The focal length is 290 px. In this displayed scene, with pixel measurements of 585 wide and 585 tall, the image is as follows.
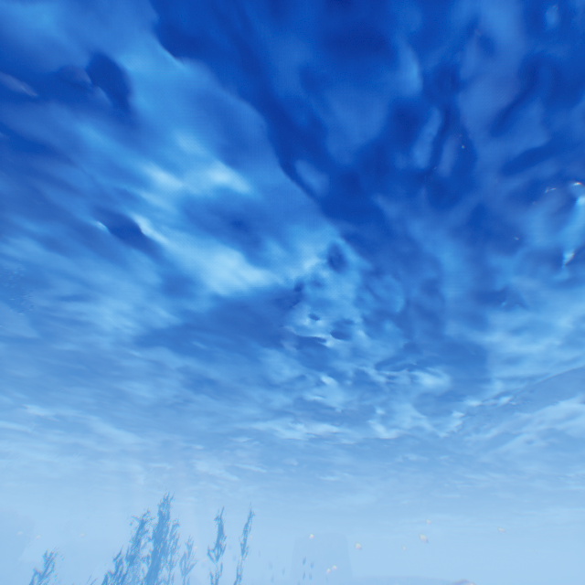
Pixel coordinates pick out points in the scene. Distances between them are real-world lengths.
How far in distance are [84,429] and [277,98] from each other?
25.6 metres

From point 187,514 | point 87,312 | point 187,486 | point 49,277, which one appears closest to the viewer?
point 49,277

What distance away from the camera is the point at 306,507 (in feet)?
128

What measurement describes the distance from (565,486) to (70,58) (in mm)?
41744

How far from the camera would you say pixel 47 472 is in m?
31.5

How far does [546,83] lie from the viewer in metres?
5.87

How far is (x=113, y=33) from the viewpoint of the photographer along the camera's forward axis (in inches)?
222

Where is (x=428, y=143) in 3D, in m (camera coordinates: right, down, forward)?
(3.13, -3.44, 6.74)

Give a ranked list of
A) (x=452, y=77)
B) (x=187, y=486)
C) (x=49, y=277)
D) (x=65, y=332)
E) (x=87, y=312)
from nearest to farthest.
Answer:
(x=452, y=77) → (x=49, y=277) → (x=87, y=312) → (x=65, y=332) → (x=187, y=486)

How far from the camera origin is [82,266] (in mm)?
9977

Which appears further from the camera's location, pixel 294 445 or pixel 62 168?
pixel 294 445

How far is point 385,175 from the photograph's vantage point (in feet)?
24.0

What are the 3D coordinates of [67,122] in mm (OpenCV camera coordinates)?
(-5227, -3954, 6785)

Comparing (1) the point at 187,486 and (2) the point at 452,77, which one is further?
(1) the point at 187,486

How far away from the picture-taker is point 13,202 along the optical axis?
8.35 meters

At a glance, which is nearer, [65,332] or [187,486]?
[65,332]

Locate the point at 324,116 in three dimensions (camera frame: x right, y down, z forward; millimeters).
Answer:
(697, -3887, 6461)

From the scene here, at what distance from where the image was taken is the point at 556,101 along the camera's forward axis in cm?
606

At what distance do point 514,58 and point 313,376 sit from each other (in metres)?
12.8

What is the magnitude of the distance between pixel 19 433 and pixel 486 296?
32667mm

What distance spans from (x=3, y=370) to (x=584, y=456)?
37.1m

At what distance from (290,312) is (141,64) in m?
8.07

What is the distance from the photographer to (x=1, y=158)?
7465mm
